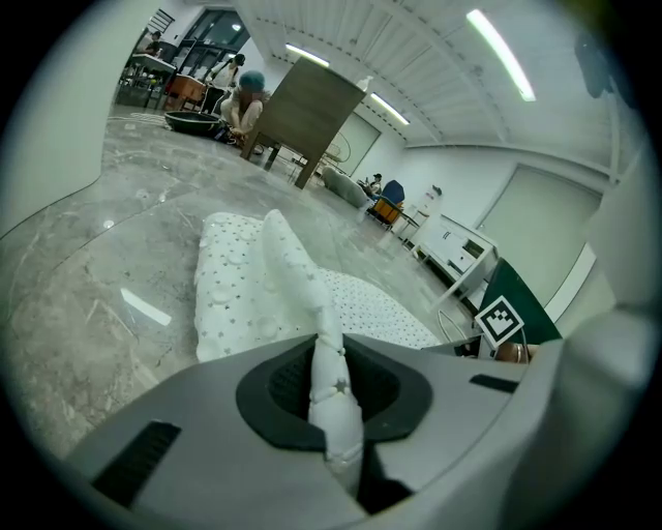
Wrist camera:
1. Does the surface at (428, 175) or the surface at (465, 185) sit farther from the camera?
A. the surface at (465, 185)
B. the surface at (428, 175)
B
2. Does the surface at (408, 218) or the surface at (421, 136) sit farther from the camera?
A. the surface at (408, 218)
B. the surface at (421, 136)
B
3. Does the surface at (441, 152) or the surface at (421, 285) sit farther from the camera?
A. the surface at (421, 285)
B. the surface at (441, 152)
B
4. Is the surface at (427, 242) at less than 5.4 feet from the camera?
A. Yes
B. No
B
